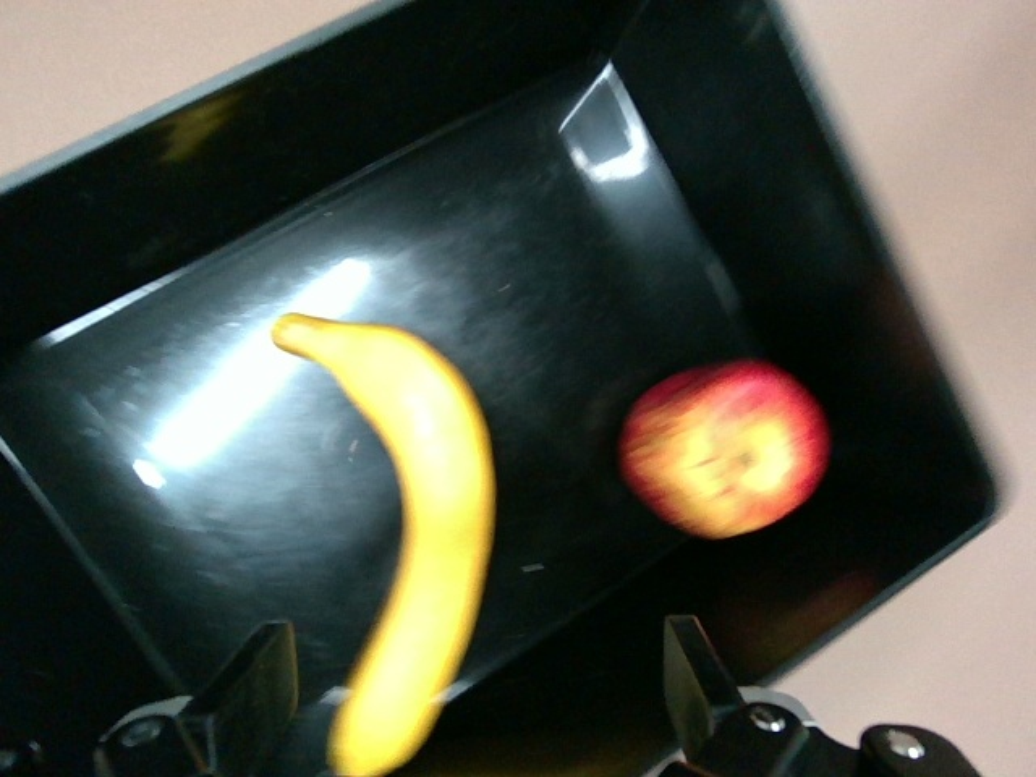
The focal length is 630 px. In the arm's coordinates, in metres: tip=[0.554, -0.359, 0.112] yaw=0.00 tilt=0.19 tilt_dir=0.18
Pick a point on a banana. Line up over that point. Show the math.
Banana: pixel (411, 395)
Going straight down, the gripper lands at: (457, 544)
Error right in the picture ≈ -0.016 m
Error up in the picture ≈ 0.058 m
Picture right, in the arm's axes = (cos(yaw), sin(yaw)) = (cos(0.00), sin(0.00)) = (1.000, 0.000)
Picture up, in the arm's axes = (-sin(yaw), cos(yaw)) = (0.000, 1.000)
Move = error right * picture right + error up * picture up = -0.016 * (1.000, 0.000) + 0.058 * (0.000, 1.000) = (-0.016, 0.058) m
Target = tip + move = (0.554, -0.359) + (-0.016, 0.058) = (0.538, -0.301) m
Distance to move = sqrt((-0.016)^2 + 0.058^2) = 0.060 m
Lined up before the move (within 0.02 m)? 0.060 >= 0.02, so no
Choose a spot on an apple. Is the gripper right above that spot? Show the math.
Apple: pixel (724, 444)
Going straight down, the gripper lands at: (457, 544)
Error right in the picture ≈ 0.097 m
Error up in the picture ≈ 0.039 m
Picture right, in the arm's axes = (cos(yaw), sin(yaw)) = (cos(0.00), sin(0.00)) = (1.000, 0.000)
Picture up, in the arm's axes = (-sin(yaw), cos(yaw)) = (0.000, 1.000)
Move = error right * picture right + error up * picture up = 0.097 * (1.000, 0.000) + 0.039 * (0.000, 1.000) = (0.097, 0.039) m
Target = tip + move = (0.554, -0.359) + (0.097, 0.039) = (0.651, -0.320) m
Distance to move = sqrt(0.097^2 + 0.039^2) = 0.105 m
Lined up (within 0.02 m)? 0.105 >= 0.02, so no
